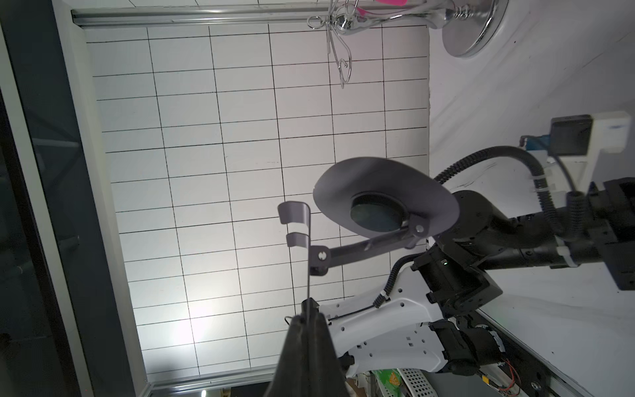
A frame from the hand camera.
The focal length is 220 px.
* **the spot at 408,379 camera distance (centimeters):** 68.1
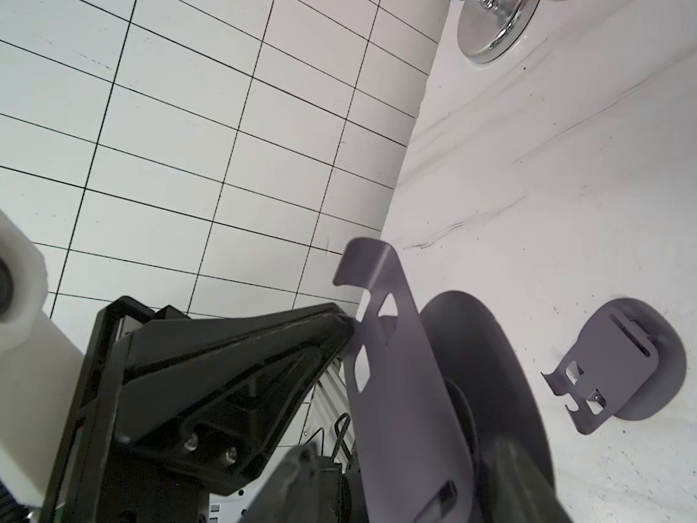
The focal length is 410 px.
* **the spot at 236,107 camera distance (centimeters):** 67.3
